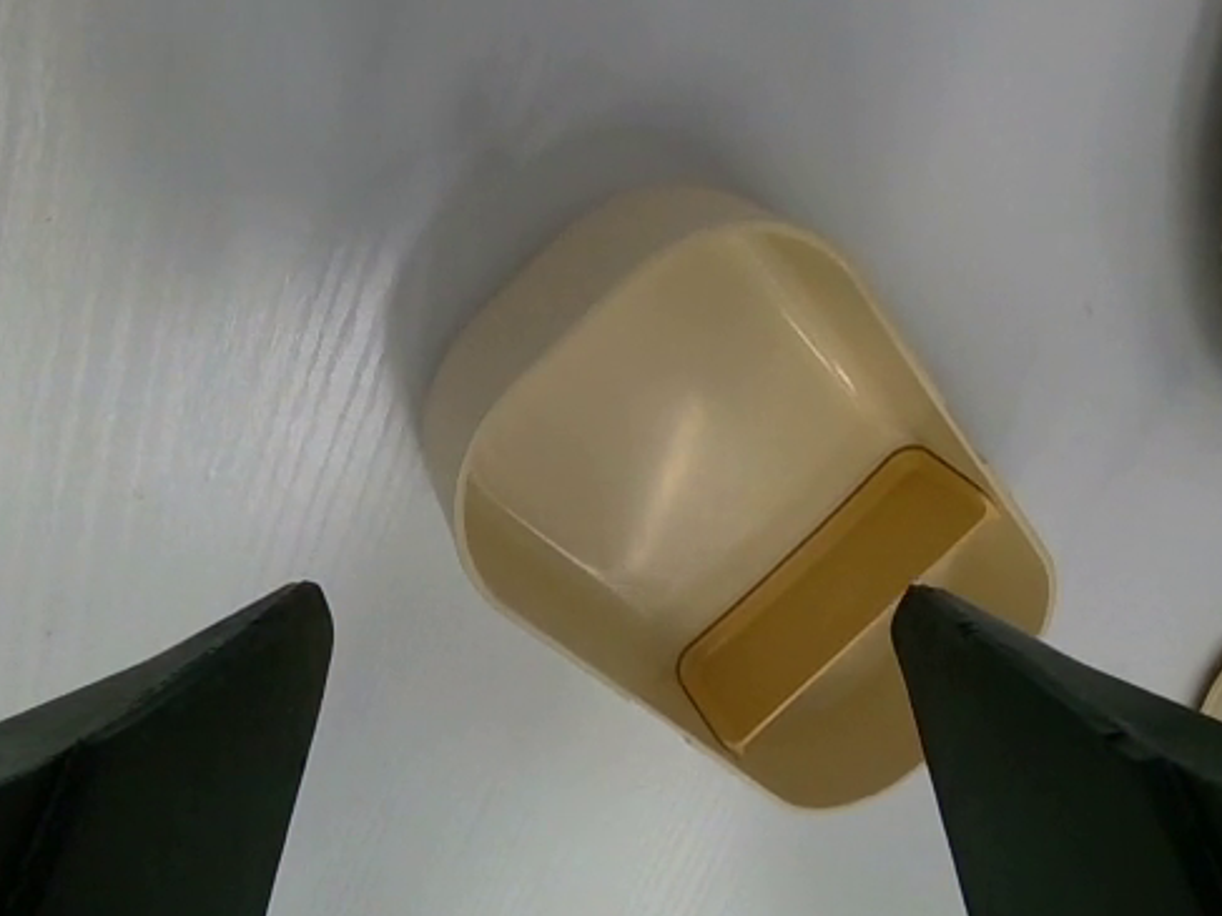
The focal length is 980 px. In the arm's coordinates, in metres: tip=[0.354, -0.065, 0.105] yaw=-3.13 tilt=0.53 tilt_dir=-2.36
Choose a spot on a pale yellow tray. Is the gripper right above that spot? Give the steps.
Pale yellow tray: pixel (703, 468)
Spot straight below the gripper: (467, 386)
Error right in the image ≈ 0.061 m
Error up in the image ≈ -0.032 m
Image right, in the arm's axes = (cos(yaw), sin(yaw)) = (cos(-3.13), sin(-3.13)) = (-1.000, -0.012)
Image up, in the arm's axes = (-sin(yaw), cos(yaw)) = (0.012, -1.000)
Move = error right × image right + error up × image up = 0.061 × (-1.000, -0.012) + (-0.032) × (0.012, -1.000) = (-0.061, 0.031) m
Target = tip + move = (0.354, -0.065) + (-0.061, 0.031) = (0.293, -0.034) m
Distance to move = √((-0.061)² + 0.031²) = 0.068 m
Lined up (within 0.02 m)? 0.068 ≥ 0.02, so no
